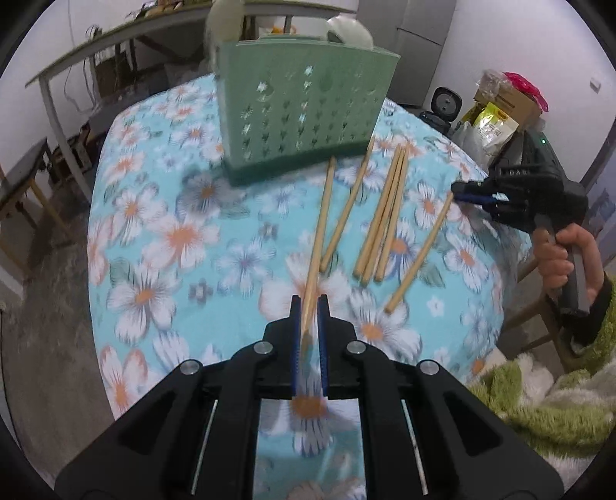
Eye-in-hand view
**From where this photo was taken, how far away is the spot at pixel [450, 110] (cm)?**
Around 134.0 centimeters

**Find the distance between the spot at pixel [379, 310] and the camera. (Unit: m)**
Around 0.160 meters

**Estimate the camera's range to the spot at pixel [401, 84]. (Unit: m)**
Around 1.601 meters

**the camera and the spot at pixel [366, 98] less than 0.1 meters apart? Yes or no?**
No

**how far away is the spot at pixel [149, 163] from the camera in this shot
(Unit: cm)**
Around 22.0 centimeters

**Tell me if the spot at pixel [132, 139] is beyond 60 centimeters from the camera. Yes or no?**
No

